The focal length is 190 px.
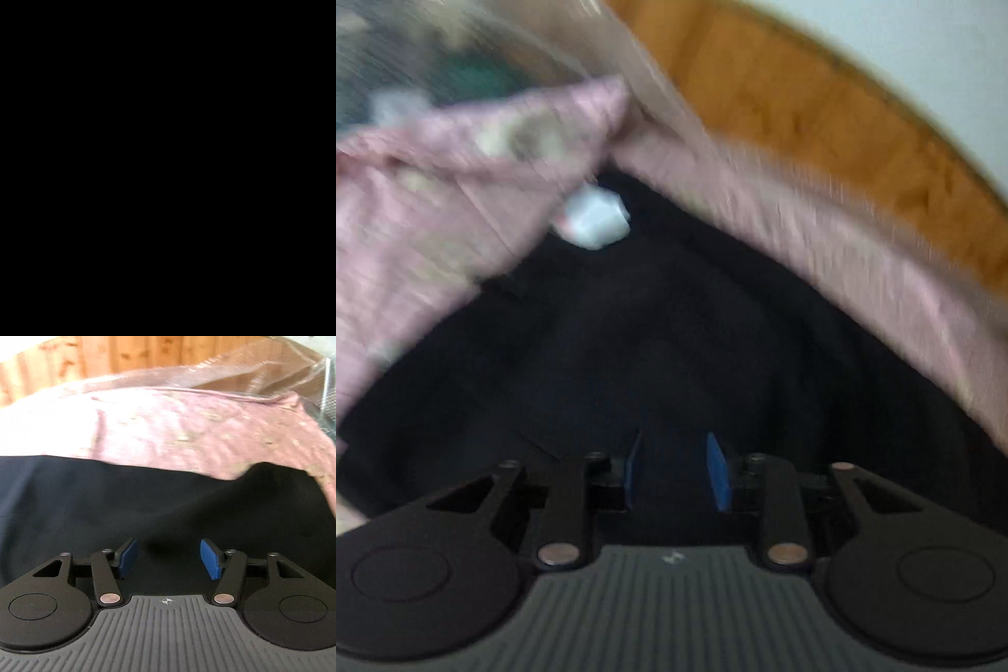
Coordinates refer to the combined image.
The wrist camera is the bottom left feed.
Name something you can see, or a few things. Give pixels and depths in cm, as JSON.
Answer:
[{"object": "pink patterned sheet", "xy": [191, 427], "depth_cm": 33.2}, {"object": "dark navy cloth garment", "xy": [139, 504], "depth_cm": 22.9}]

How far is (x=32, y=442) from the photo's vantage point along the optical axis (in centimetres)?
31.5

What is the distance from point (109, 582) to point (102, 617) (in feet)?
0.066

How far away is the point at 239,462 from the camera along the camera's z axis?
27.9cm

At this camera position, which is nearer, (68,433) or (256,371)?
(68,433)

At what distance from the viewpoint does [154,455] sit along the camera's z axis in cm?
28.4

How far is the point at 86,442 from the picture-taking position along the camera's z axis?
306 mm

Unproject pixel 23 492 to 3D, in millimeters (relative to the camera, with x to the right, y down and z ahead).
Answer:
(-210, -16, 227)

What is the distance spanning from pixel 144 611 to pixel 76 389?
555mm

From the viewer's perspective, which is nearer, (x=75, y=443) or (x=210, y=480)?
(x=210, y=480)

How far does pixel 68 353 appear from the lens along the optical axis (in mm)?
343

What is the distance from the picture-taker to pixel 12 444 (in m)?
0.317

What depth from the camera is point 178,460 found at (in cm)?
27.8

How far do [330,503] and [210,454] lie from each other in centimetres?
21.8

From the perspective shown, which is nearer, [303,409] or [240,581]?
[240,581]

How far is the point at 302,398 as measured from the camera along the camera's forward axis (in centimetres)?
43.3

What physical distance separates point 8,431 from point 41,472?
0.917 ft

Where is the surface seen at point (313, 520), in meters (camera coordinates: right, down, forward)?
(0.202, 0.023, 0.215)
